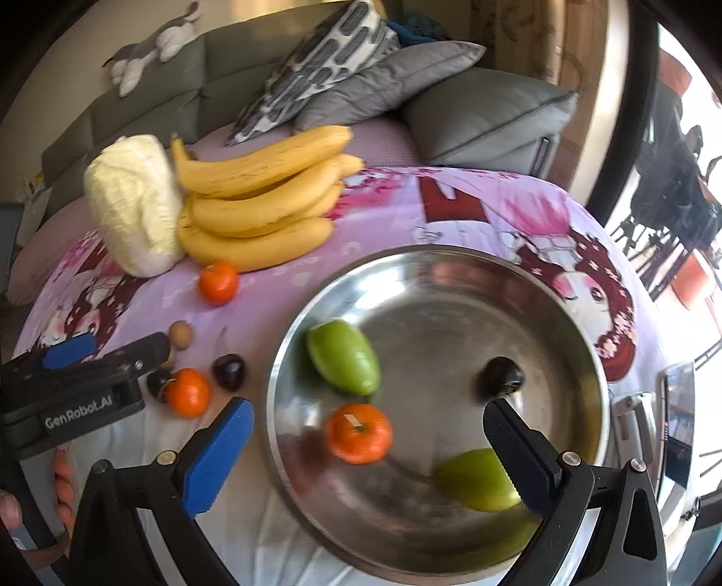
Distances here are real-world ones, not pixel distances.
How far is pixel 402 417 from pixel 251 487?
4.43 inches

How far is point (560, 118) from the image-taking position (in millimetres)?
289

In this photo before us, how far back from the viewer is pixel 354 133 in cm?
45.2

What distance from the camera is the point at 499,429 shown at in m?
0.092

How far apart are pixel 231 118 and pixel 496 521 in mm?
1205

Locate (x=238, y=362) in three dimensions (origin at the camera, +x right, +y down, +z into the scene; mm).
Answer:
(-93, 32, 186)

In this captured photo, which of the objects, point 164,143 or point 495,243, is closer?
point 495,243

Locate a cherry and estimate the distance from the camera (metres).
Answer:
[500, 377], 0.165 metres

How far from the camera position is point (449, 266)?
0.216 metres

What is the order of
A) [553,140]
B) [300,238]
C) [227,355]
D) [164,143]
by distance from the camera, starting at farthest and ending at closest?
[164,143] > [553,140] > [300,238] > [227,355]

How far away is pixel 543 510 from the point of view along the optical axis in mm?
55

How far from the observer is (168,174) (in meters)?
0.198

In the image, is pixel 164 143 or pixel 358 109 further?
pixel 164 143

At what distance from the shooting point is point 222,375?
0.589 feet

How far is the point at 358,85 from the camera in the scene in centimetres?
38.7

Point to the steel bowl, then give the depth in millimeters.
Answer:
(436, 338), 208 millimeters

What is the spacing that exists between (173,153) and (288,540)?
34.6 centimetres

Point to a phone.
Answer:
[676,428]

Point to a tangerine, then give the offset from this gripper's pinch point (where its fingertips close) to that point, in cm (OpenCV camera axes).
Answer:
[358,434], offset (-0.5, 2.8, 1.5)

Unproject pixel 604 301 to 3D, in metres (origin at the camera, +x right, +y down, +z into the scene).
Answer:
(0.248, -0.017, 0.209)

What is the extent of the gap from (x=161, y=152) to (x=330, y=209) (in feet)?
0.689
